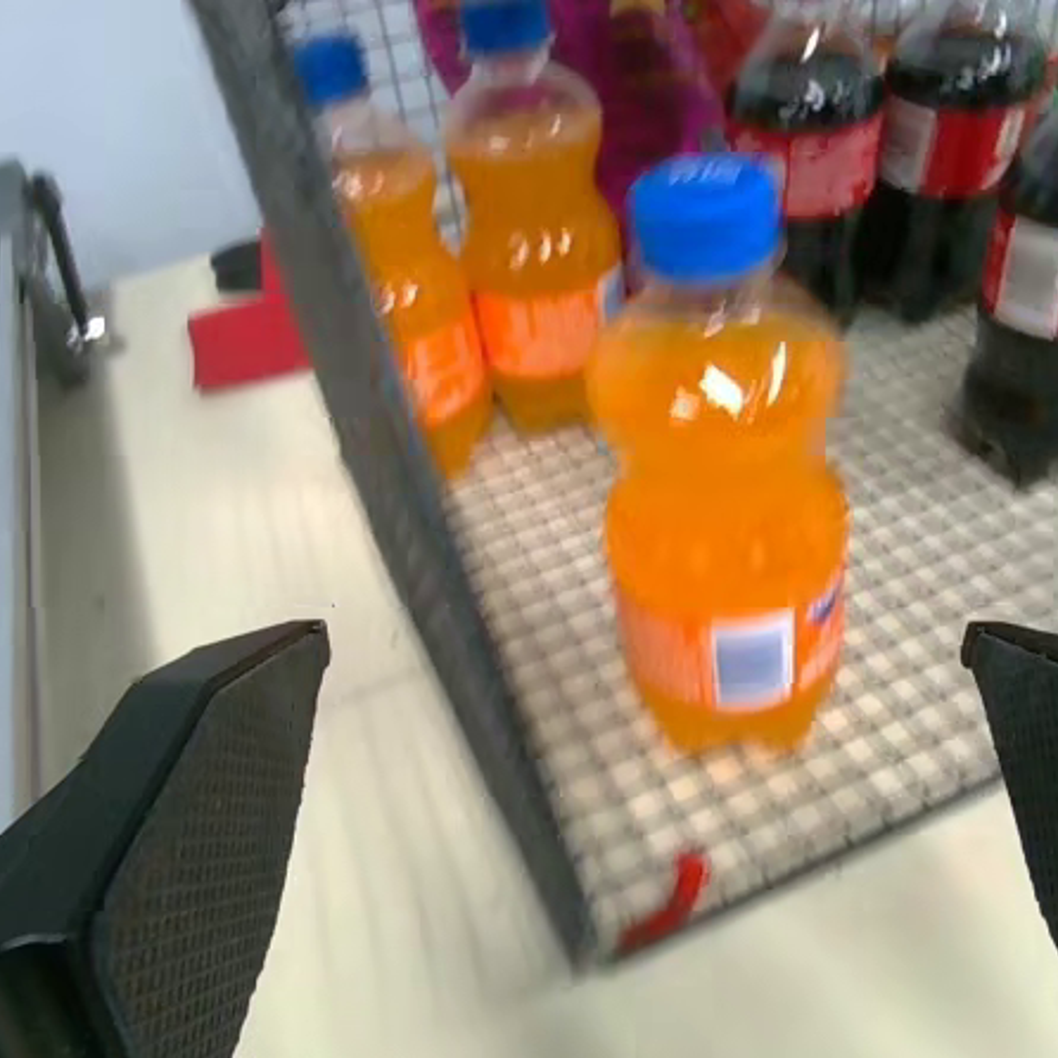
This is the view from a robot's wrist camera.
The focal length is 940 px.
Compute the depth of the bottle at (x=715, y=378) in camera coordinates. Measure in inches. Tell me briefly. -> The bottle at (x=715, y=378) lies at roughly 8 in from the camera.
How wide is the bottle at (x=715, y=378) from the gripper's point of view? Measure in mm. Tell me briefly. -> In reality, the bottle at (x=715, y=378) is 46 mm wide.
